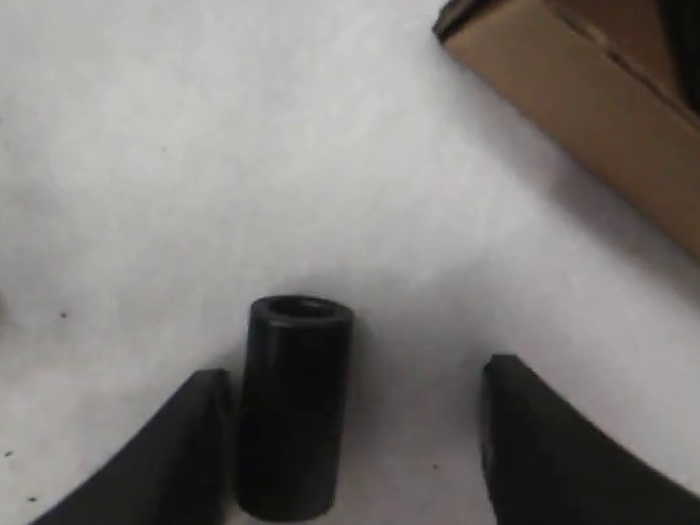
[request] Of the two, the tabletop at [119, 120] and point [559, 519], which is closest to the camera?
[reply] point [559, 519]
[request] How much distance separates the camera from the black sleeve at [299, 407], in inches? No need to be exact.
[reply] ~4 in
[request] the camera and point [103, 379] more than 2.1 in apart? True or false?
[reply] true
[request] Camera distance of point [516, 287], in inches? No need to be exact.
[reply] ~5 in
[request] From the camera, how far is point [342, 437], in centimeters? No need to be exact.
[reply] ~12 cm
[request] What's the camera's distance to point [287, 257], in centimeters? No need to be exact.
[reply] ~11 cm
